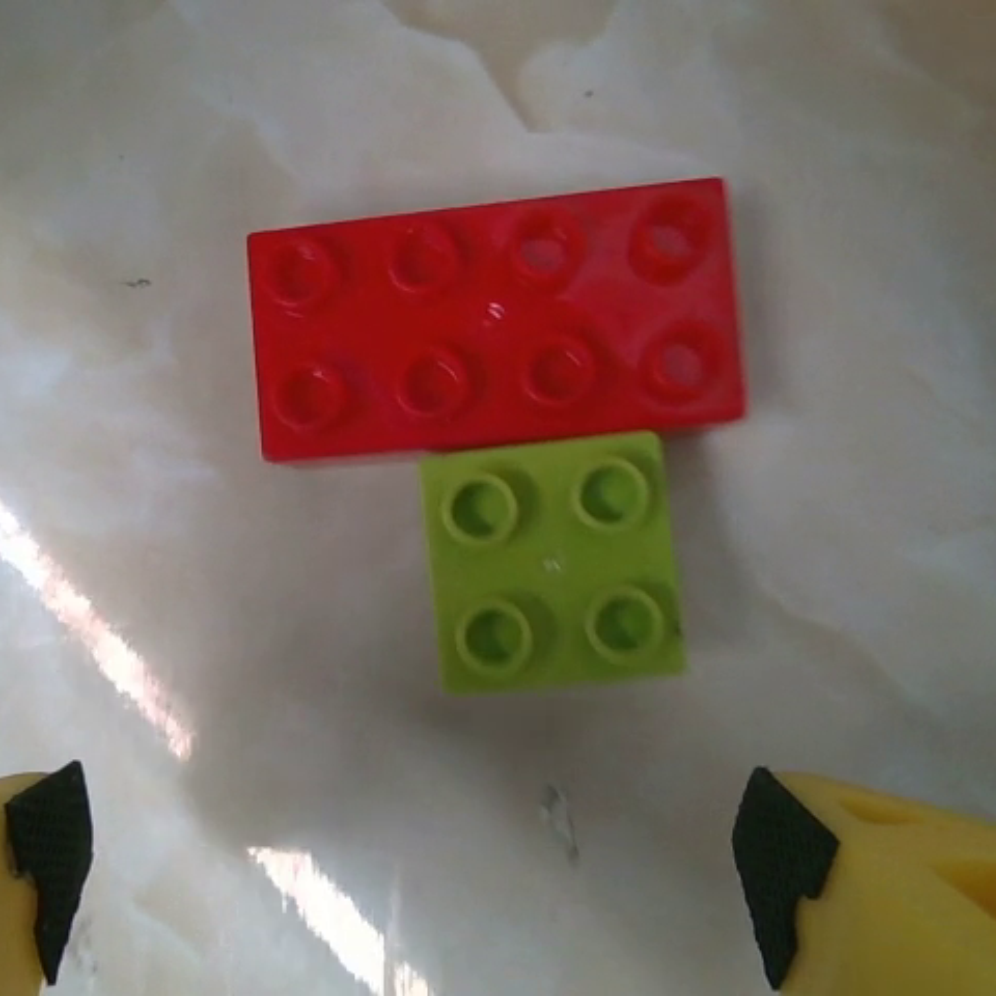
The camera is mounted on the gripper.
Operator: What's the approach distance from the fingertips to the red eight-stud rectangular plastic brick near <499, 316>? Tell me briefly.
Robot: It's 3.8 cm.
Operator: Distance and direction, both horizontal and vertical, from the gripper's aim to the red eight-stud rectangular plastic brick near <499, 316>? Tell me briefly.
Robot: Slide 1.2 cm to the right and 4.9 cm up.
